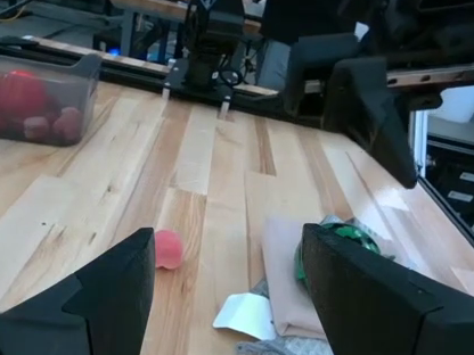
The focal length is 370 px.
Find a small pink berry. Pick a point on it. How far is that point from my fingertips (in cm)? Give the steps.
Where the fingertips would meet: at (227, 242), depth ≈ 11.0 cm
Small pink berry: at (168, 248), depth ≈ 29.6 cm
Ahead = object depth − fingertip depth = 29.6 − 11.0 = 18.6 cm
Right of the fingertips ≈ -3.0 cm
Down from the fingertips ≈ 3.8 cm
Total distance = √(ahead² + right² + down²) = √(18.6² + (-3.0)² + 3.8²) = 19.2 cm
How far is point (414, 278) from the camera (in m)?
0.071
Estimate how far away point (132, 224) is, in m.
0.345
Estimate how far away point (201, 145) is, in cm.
52.3
